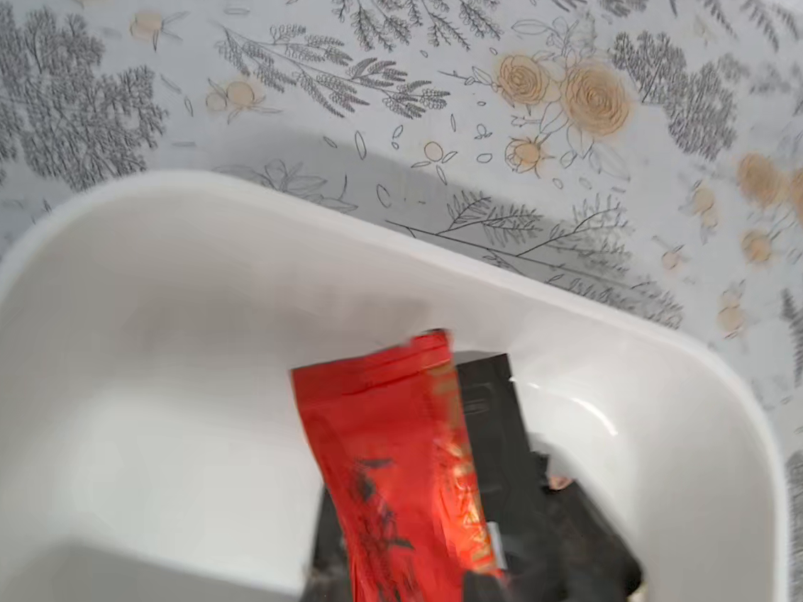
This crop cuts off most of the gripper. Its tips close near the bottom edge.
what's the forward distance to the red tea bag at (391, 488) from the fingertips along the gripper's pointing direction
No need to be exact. 6 cm in the pointing direction.
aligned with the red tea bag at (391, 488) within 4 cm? Yes
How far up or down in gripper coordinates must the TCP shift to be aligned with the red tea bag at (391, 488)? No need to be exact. Move 3 cm down.
